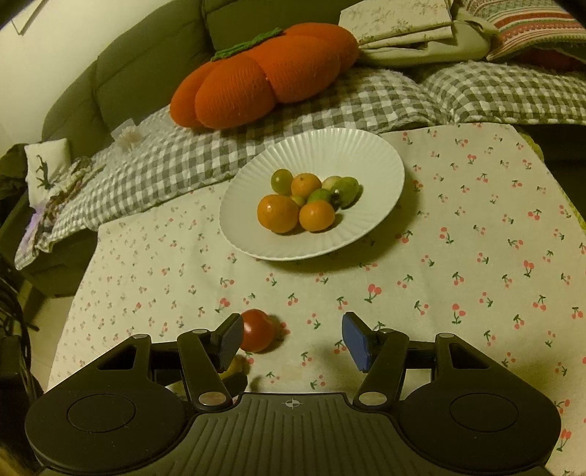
Compare the depth of the surface at <422, 272> and the plate @ <373, 153>. Which is farther?
Answer: The plate @ <373, 153>.
Based on this photo, what's the distance between the plate @ <373, 153> and the surface at <215, 33>?
Answer: ~80.0 centimeters.
What distance is the surface at <215, 33> from the camera at?
Answer: ~66.4 centimeters.
In this picture, how far from the camera is the surface at <130, 188>?
Answer: ~46.6 centimeters.
For this image, determine the depth of the surface at <296, 159>.
Answer: ~35.3 centimeters.
Guess how far the surface at <70, 193> is from the lens.
Answer: ~73.0 centimeters.
